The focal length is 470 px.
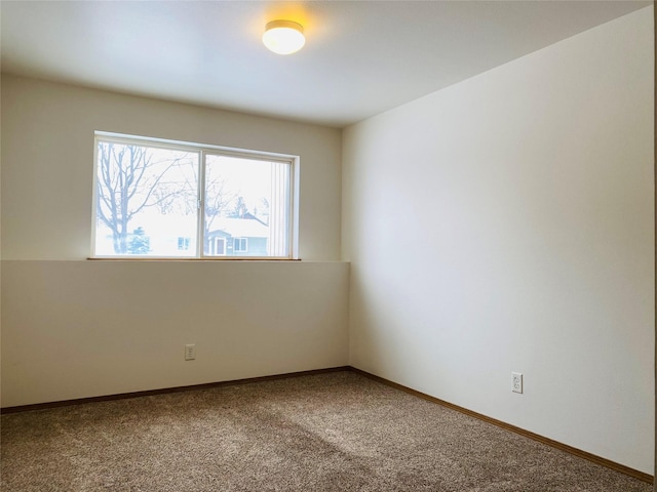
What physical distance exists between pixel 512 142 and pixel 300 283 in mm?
2160

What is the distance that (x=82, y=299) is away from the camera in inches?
132

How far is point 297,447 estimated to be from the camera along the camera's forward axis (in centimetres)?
263

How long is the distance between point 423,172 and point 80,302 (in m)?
2.73

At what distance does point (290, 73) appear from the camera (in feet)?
10.5

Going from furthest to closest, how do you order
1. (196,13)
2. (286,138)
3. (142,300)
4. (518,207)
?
(286,138), (142,300), (518,207), (196,13)

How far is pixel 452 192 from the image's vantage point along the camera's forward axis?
11.2 feet

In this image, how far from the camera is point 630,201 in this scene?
2.37 meters

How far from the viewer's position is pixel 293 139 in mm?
4402

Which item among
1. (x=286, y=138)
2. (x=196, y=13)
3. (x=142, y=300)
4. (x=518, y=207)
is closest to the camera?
(x=196, y=13)

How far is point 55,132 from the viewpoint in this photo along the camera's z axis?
135 inches

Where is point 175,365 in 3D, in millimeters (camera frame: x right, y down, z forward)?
(-1212, 944, 3699)

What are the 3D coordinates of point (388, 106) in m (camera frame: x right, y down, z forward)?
(0.50, -1.18, 3.94)

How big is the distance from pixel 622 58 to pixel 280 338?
3.16 m

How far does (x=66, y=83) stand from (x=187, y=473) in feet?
9.34

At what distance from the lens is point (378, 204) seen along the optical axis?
164 inches

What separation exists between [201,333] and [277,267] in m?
0.85

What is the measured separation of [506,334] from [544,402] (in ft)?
1.46

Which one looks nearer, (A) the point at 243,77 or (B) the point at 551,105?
(B) the point at 551,105

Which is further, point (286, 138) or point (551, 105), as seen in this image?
point (286, 138)

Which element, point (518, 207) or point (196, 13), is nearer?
point (196, 13)

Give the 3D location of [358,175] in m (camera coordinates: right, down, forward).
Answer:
(0.29, -0.66, 4.43)

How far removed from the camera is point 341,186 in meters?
4.67
